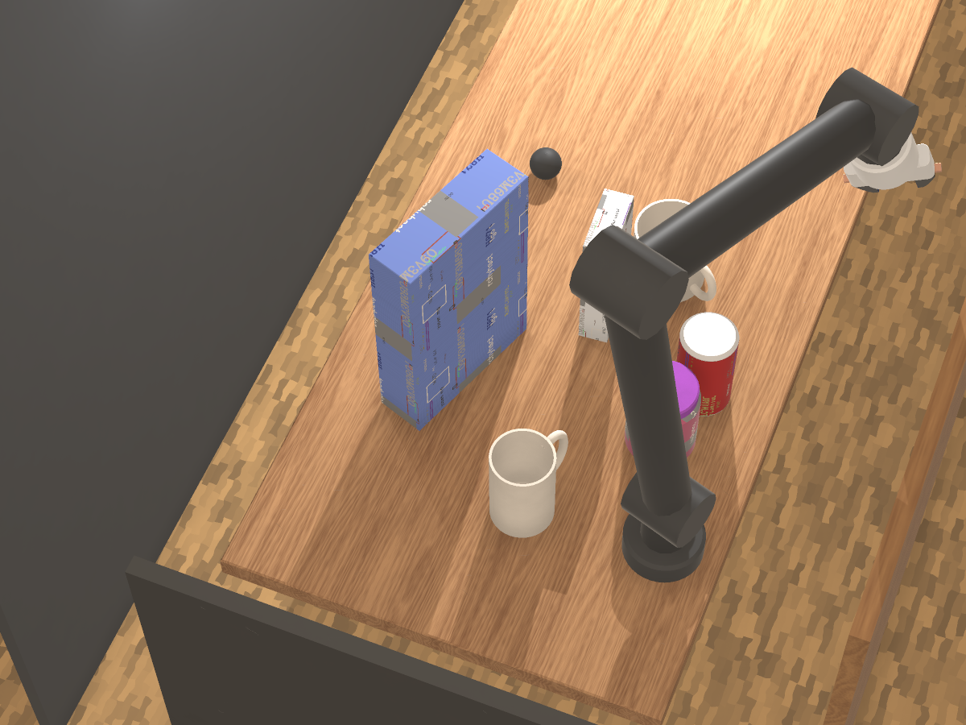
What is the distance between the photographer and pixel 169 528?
3.289 m

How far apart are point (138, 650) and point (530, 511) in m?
1.014

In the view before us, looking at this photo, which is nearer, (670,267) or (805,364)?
(670,267)

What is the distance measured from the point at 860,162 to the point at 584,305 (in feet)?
1.394

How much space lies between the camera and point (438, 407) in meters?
2.517

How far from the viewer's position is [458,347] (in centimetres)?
246.5

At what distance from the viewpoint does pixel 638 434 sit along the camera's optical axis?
2119mm

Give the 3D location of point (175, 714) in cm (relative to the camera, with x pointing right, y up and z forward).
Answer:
(-34.3, -39.1, 244.7)

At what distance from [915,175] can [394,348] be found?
590 millimetres

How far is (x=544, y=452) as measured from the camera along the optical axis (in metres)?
2.398

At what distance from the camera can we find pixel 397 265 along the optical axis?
2288 millimetres

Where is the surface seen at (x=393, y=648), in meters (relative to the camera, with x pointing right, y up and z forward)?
(-0.131, -0.416, 3.197)

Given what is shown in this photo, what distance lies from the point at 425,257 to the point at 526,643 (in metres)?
0.431

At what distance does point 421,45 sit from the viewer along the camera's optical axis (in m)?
3.739

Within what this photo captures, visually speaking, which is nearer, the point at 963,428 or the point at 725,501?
the point at 725,501

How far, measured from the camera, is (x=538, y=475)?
8.039ft

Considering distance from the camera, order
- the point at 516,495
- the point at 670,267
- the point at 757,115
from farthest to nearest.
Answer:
the point at 757,115 → the point at 516,495 → the point at 670,267
